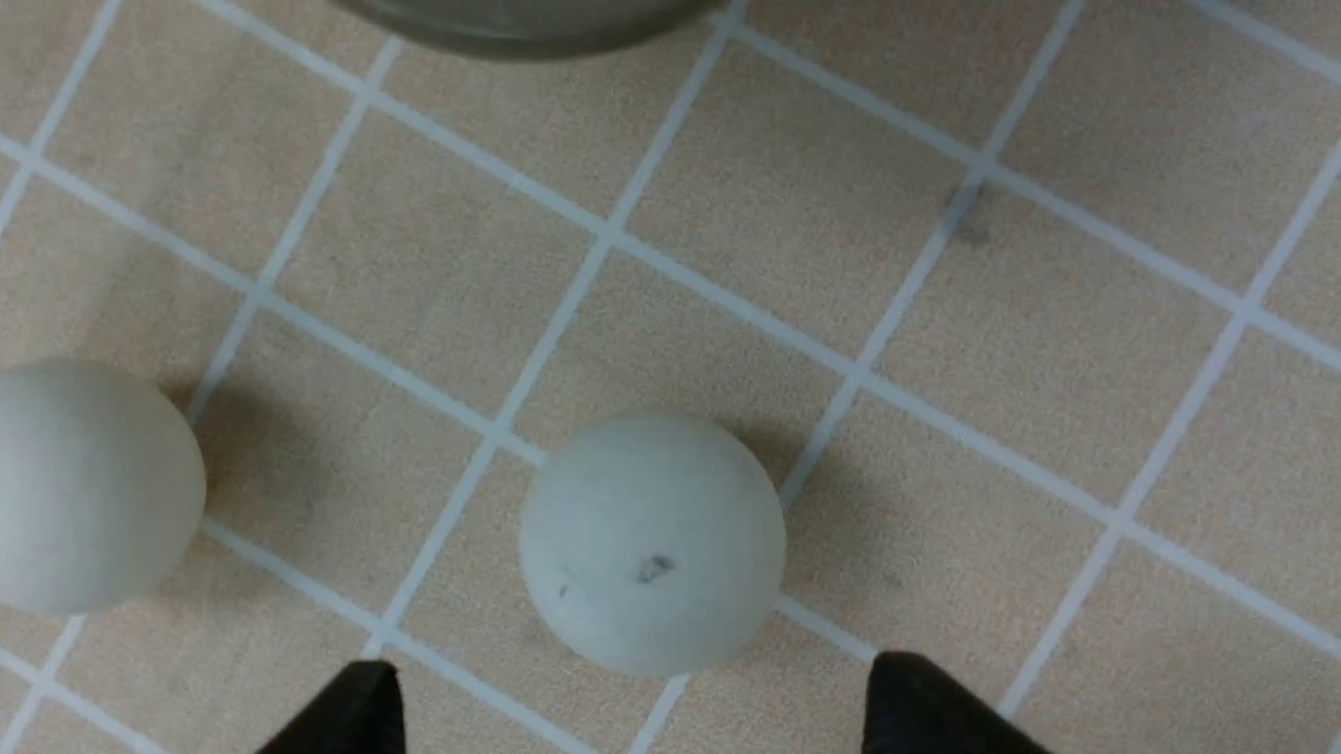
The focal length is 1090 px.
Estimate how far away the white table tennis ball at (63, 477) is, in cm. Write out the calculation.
Real span ≈ 3.8 cm
Endpoints: (63, 359), (63, 613)
Span in pixels = 613 − 359 = 254 px
Distance = focal length × real span ÷ span in pixels = 1090 × 3.8 ÷ 254 = 16.3 cm
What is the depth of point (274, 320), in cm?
18.9
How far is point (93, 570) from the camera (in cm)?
16.3
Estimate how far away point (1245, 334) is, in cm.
17.7
